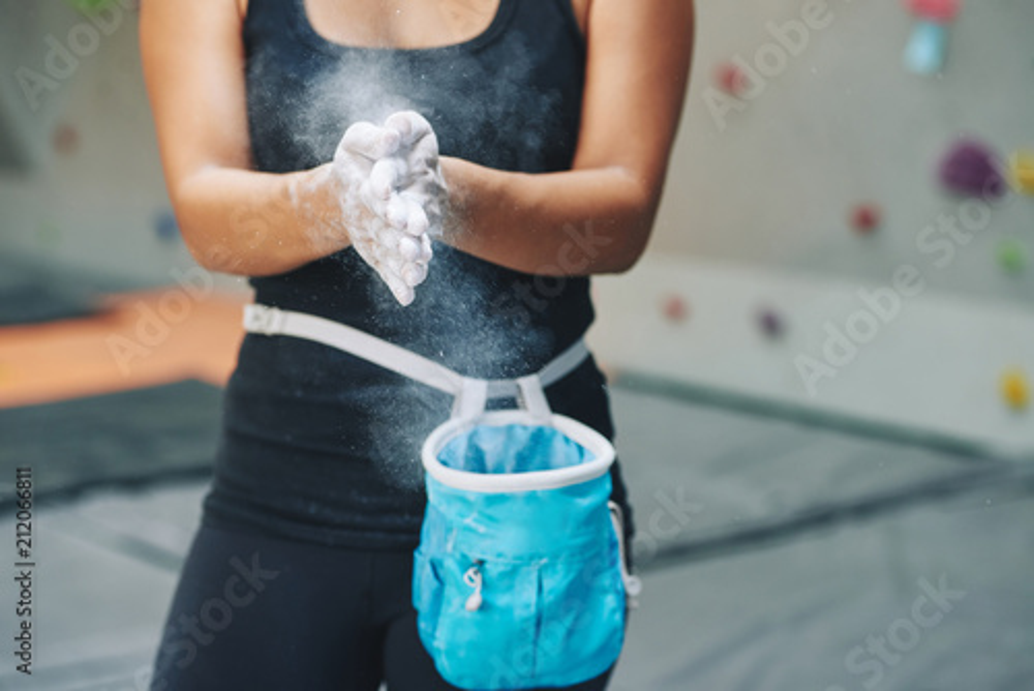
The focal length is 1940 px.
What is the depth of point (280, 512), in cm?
194.6
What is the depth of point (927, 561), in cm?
423.6
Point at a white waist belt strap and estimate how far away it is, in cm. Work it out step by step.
Location: (410, 358)
Endpoints: (245, 317), (551, 383)
Apparent span = sqrt((551 - 245)**2 + (383 - 317)**2) = 313 px
True span ~ 31.0 cm
Depth = focal length * true span / apparent span = 1940 * 31.0 / 313 = 192.1 cm
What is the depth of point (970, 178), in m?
4.91
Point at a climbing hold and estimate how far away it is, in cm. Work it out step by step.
Location: (972, 170)
Endpoints: (946, 154), (1004, 191)
Apparent span = sqrt((1004 - 946)**2 + (191 - 154)**2) = 69 px
True span ~ 17.4 cm
Depth = focal length * true span / apparent span = 1940 * 17.4 / 69 = 489.2 cm
